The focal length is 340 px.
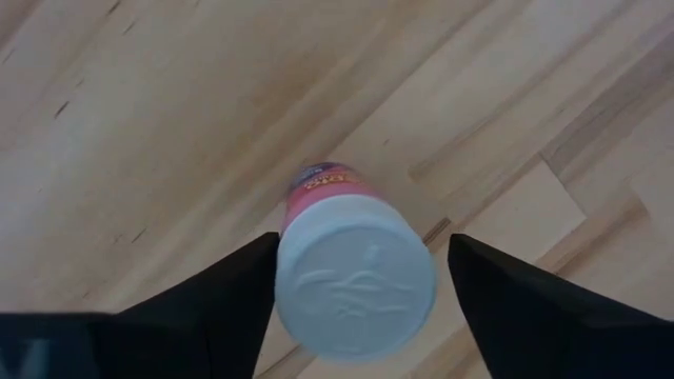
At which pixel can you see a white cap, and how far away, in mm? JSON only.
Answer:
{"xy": [355, 281], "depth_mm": 75}

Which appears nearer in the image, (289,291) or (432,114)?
(289,291)

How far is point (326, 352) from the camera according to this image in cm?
7.8

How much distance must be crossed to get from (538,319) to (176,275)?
0.471ft

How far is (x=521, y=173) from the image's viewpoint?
16.0cm

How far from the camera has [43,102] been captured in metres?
0.131

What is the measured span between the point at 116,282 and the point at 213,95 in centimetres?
9.5

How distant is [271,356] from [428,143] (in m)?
0.129

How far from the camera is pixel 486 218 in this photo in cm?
16.4

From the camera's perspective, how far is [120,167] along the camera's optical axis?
14.0cm

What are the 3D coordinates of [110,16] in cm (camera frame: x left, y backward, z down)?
(8.6, -12.6, -6.6)

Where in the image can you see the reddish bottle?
[324,190]

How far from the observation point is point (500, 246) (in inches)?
6.66

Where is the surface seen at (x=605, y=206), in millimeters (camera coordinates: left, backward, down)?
(-134, -170, 7)

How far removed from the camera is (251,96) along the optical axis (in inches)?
5.47

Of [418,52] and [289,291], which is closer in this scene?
[289,291]

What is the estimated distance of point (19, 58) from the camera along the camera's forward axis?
0.415ft

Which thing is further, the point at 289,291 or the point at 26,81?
the point at 26,81

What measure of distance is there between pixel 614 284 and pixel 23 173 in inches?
11.28
